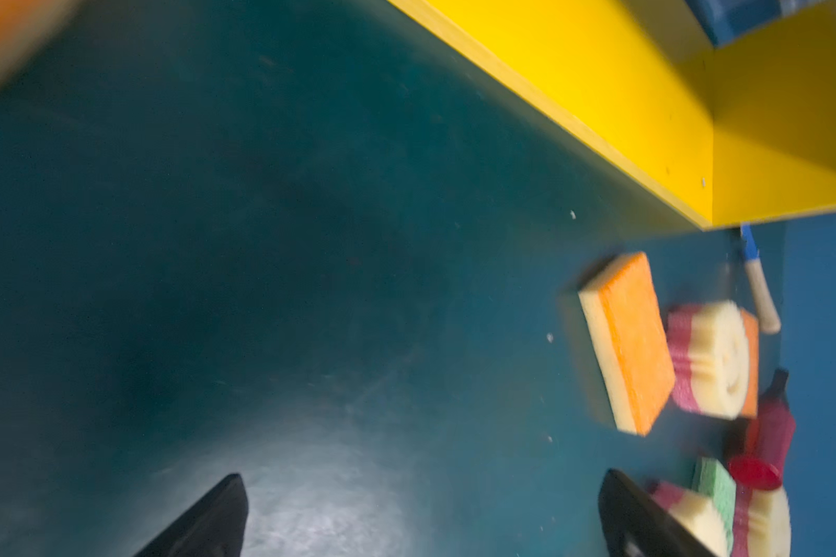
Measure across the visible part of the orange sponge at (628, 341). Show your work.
Physical size ≈ 12.2 cm
Edges: (610, 264), (650, 427)
Apparent size = sqrt((650 - 610)^2 + (427 - 264)^2) = 168 px
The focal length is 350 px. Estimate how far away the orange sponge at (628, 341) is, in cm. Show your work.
Depth = focal length * physical size / apparent size = 350 * 12.2 / 168 = 25.4 cm
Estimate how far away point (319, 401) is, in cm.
14.8
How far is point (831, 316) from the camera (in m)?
0.59
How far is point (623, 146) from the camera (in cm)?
28.1
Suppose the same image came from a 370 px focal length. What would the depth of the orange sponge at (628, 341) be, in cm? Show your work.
Depth = focal length * physical size / apparent size = 370 * 12.2 / 168 = 26.9 cm
